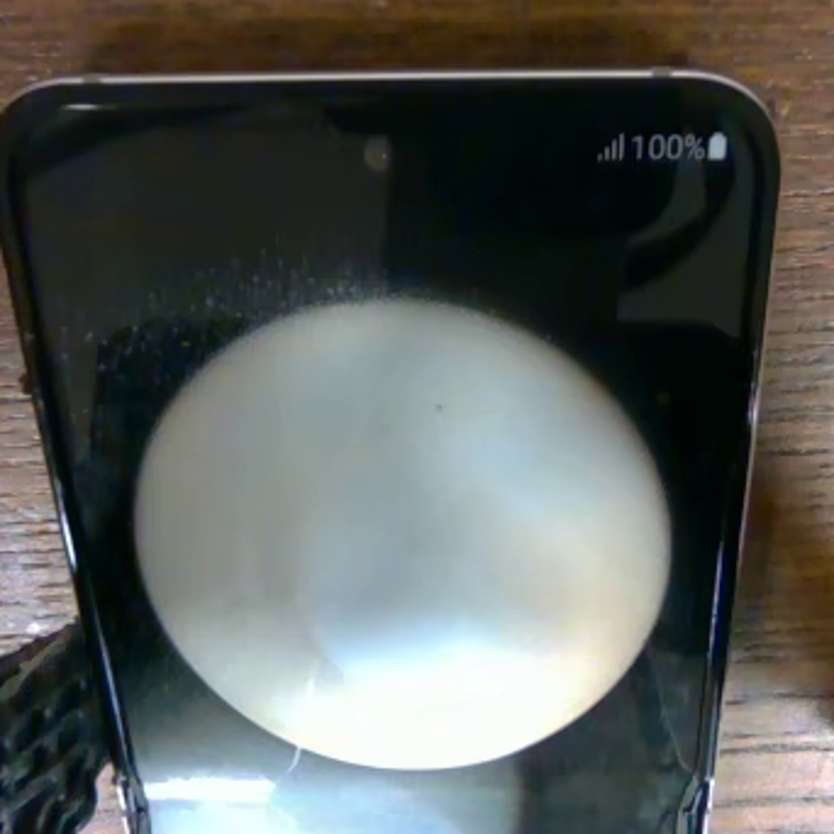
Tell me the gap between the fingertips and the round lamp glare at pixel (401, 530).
roughly 0.029 metres
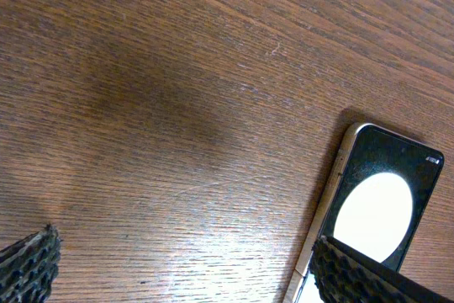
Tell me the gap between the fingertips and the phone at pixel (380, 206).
roughly 0.115 metres
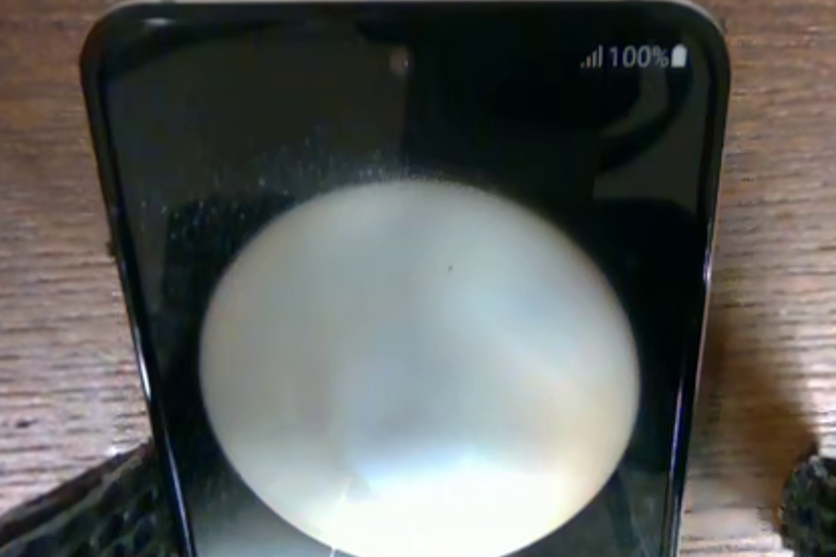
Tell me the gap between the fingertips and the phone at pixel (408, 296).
roughly 0.036 metres
